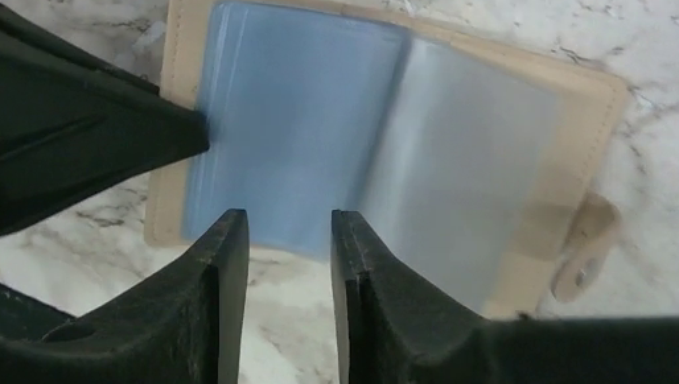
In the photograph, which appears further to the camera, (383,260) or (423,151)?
(423,151)

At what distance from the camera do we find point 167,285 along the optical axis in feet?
0.305

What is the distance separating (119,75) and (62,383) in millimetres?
161

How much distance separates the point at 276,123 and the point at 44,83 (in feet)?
0.252

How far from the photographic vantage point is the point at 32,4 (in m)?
0.257

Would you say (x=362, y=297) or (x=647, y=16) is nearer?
(x=362, y=297)

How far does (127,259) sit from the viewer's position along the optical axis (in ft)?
0.956

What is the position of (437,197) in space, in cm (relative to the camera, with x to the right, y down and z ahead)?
(3.7, 0.2, 22.1)

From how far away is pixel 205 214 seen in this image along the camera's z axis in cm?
21.6

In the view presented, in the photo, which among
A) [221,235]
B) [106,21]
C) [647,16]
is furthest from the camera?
[106,21]

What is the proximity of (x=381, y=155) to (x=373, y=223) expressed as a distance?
0.032 metres

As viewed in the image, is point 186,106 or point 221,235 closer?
point 221,235

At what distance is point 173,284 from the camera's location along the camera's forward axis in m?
0.094

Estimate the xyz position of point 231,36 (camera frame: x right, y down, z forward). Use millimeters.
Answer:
(-35, -51, 184)

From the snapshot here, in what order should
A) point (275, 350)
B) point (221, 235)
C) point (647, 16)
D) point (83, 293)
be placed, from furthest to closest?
point (83, 293) > point (275, 350) > point (647, 16) > point (221, 235)

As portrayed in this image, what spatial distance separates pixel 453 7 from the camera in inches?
7.72

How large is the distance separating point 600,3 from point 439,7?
0.168 feet

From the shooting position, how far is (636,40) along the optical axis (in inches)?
7.14

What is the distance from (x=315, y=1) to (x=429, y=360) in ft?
0.590

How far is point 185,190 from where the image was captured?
0.698 feet

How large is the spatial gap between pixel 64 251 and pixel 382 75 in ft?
0.680

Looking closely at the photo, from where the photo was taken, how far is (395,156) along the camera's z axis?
21.5 cm

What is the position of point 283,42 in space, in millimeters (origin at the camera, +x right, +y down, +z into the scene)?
(-19, -50, 190)
